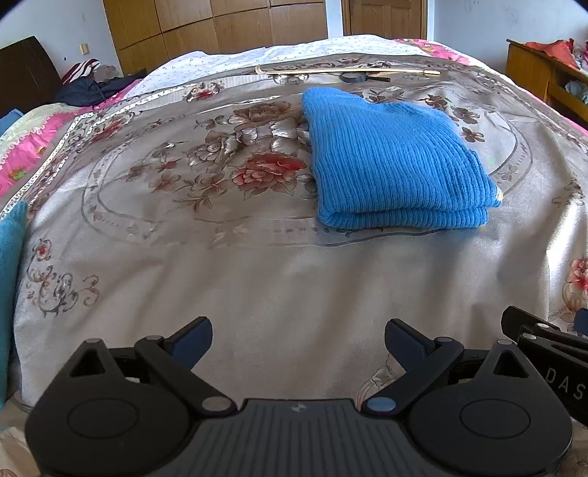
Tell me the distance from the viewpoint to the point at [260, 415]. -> 54 millimeters
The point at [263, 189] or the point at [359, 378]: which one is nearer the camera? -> the point at [359, 378]
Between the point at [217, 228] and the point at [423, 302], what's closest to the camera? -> the point at [423, 302]
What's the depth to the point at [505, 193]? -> 239 millimeters
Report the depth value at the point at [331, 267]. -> 206 millimeters
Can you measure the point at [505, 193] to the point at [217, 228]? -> 300 millimeters
